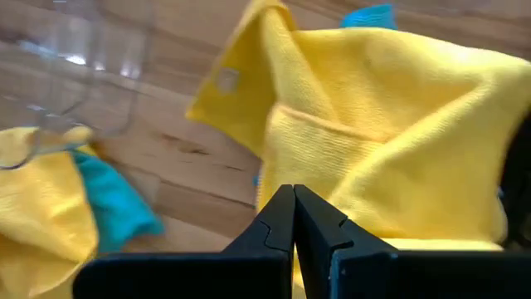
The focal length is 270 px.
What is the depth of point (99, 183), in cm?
26.9
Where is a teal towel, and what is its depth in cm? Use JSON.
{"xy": [375, 16], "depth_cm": 20.5}
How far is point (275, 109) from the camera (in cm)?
20.6
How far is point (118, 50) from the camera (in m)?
0.269
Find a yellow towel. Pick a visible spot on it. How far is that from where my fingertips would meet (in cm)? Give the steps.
Where the fingertips would meet: at (296, 196), depth ≈ 10.9 cm
Yellow towel: at (377, 112), depth ≈ 19.6 cm
Ahead = object depth - fingertip depth = 19.6 - 10.9 = 8.7 cm
Right of the fingertips ≈ 6.7 cm
Down from the fingertips ≈ -4.6 cm
Straight-line distance = √(ahead² + right² + down²) = √(8.7² + 6.7² + (-4.6)²) = 11.9 cm
